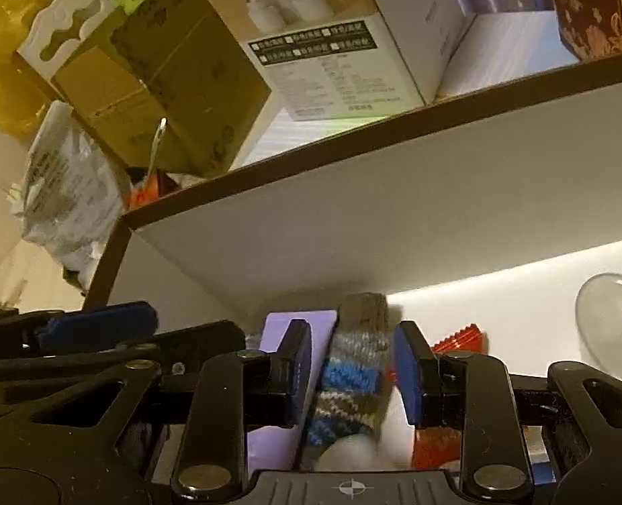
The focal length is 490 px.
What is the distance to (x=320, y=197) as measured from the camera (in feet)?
0.730

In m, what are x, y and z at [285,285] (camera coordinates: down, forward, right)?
(0.019, 0.284, -0.014)

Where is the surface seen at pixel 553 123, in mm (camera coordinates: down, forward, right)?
(-49, 172, 92)

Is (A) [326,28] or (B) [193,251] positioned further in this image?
(A) [326,28]

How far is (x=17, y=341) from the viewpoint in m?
0.176

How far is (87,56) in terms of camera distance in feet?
2.850

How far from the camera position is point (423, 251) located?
9.64 inches

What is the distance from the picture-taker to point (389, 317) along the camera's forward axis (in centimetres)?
27.3

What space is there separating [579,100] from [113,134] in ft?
3.426

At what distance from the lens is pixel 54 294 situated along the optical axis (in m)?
1.101

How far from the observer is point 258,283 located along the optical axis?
0.937 feet

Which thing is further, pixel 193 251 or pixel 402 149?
pixel 193 251

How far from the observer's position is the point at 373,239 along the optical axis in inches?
9.51

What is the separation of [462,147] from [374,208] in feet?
0.168

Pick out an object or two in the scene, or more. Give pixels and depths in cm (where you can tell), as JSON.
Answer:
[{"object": "red foil sachet", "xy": [457, 343]}, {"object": "sock", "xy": [353, 373], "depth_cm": 24.1}]

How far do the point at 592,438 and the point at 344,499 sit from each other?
0.037m

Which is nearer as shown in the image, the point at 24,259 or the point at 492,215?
the point at 492,215

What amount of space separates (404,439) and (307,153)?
14.3 centimetres
